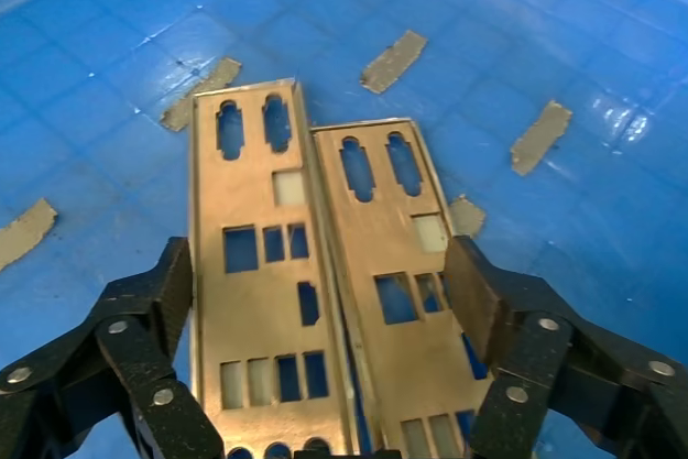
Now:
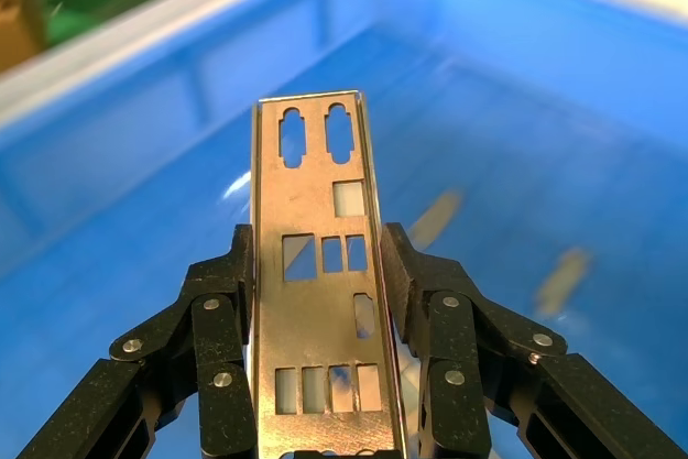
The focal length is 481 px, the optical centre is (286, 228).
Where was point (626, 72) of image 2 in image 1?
out of view
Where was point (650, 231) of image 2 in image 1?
[644, 83]
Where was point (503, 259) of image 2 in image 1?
[471, 112]
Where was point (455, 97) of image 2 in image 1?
out of view
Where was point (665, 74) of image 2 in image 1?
out of view
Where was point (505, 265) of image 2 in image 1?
[474, 120]
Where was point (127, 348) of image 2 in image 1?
on the gripper
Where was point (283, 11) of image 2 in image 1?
out of view
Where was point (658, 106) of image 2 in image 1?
out of view
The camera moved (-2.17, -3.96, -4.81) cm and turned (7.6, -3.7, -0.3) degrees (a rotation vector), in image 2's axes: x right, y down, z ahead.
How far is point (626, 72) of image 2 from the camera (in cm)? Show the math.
In image 1: out of view, so can't triangulate
Depth ≈ 29.2 cm
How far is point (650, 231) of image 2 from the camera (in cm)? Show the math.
In image 1: (644, 83)
Lens distortion: small
Without the rotation = (644, 83) rotated by (-7.6, 3.7, 0.3) degrees = (683, 147)
Shift in y = 147 - 231 = -84 px
Pixels from centre = 147 - 228 = -81 px
Depth = (focal length × move down - pixels from centre × move ahead) / shift = (481 × (-3.96) - (-81) × (-4.81)) / (-84) = (-1904.76 - 389.61) / (-84) = -2294.37 / (-84) = 27.3 cm
